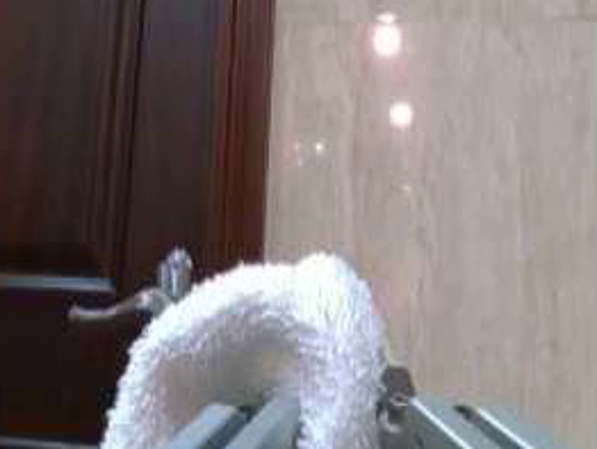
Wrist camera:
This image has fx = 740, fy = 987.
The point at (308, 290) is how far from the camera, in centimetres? Its depth is about 19.6cm.
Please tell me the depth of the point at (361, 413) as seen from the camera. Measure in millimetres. It's roughly 181mm from the lens.
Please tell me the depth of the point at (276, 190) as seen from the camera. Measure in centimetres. 75.2cm from the camera.
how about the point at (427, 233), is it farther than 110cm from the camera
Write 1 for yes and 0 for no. 0
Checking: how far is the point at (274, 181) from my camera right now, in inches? Maybe 29.7in.
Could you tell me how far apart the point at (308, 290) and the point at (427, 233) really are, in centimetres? Best guess: 54.3cm.
